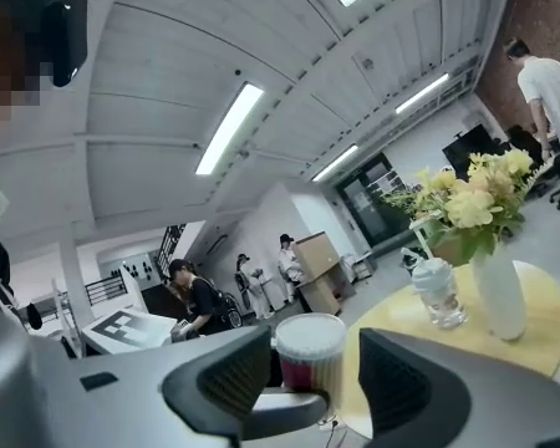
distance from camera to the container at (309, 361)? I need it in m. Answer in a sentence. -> I'd estimate 0.1 m.
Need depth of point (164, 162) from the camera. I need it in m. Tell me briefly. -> About 2.2 m.
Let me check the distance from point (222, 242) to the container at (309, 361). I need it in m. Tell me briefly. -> Around 5.4 m.
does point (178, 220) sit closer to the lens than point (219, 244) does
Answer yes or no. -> Yes
